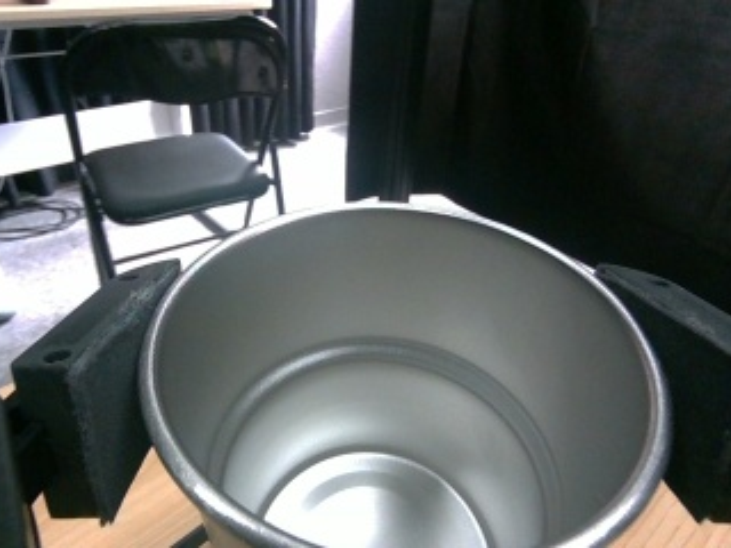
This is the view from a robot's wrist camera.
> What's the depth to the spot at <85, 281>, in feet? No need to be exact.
5 feet
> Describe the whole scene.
An empty, silver metal cup is held between two black gripper jaws above a light wood surface. Behind it on the left, a black folding chair stands on a pale floor near a table. Dark curtains fill much of the background on the right.
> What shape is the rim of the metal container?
Round
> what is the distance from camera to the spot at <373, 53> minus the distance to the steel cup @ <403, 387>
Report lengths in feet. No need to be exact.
4 feet
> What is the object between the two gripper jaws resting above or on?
A light wooden surface
